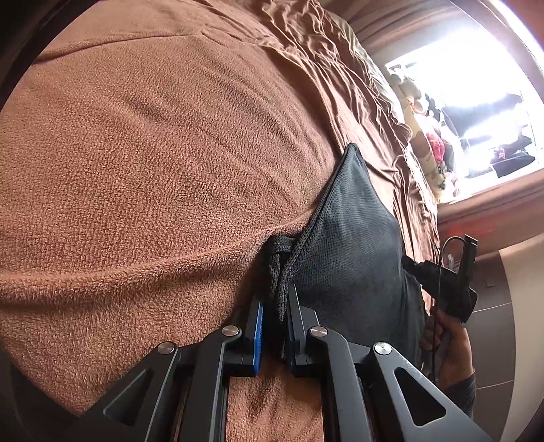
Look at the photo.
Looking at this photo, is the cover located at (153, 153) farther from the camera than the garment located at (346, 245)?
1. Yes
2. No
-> 2
